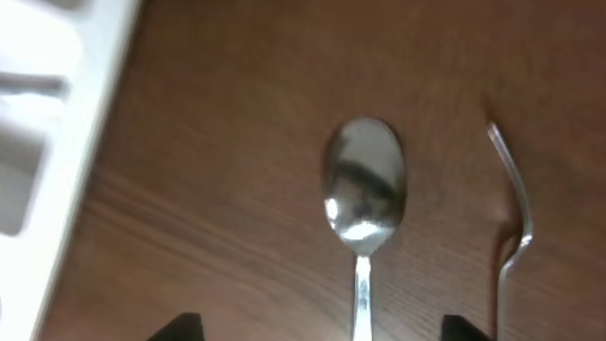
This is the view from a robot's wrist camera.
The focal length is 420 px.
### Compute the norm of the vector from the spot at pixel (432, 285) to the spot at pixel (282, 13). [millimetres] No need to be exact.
160 millimeters

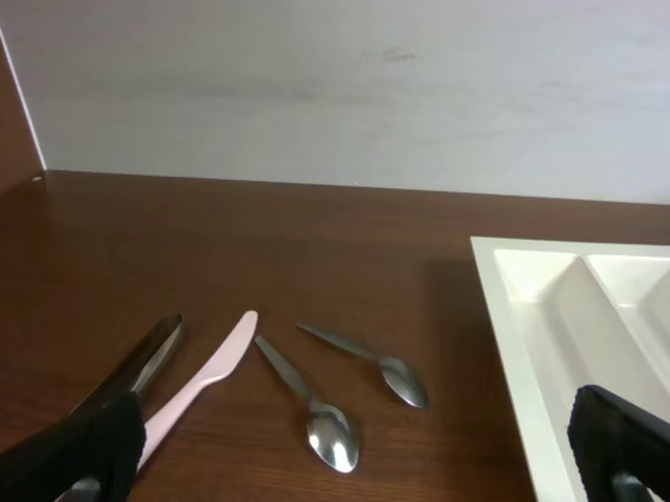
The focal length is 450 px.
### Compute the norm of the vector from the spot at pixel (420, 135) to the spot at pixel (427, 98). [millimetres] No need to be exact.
48 millimeters

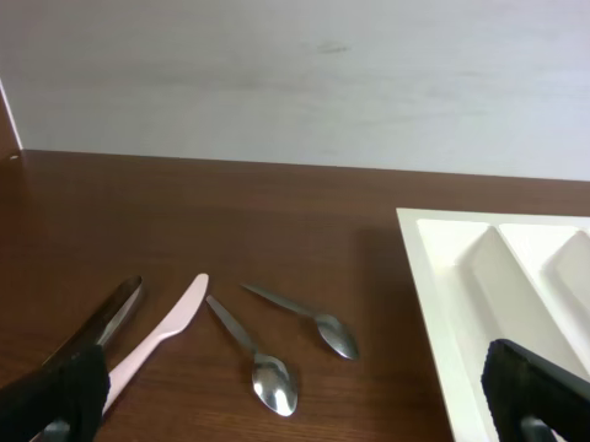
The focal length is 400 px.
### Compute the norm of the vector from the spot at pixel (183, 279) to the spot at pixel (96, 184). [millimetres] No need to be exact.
265 millimeters

